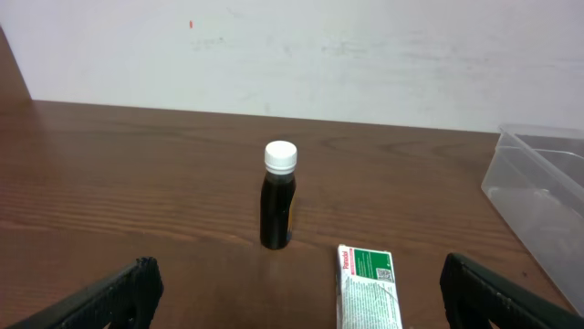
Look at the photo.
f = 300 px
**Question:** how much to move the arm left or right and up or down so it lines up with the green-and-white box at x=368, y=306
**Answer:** Right 59 mm, down 131 mm.

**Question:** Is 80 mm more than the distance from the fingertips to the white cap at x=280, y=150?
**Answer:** No.

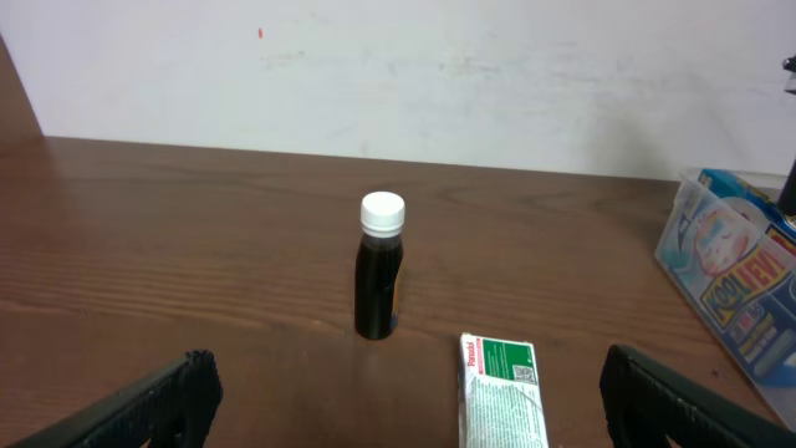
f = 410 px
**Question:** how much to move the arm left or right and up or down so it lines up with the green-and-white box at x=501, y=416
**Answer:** Right 59 mm, down 131 mm.

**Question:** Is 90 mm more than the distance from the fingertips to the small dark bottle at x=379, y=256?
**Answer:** No.

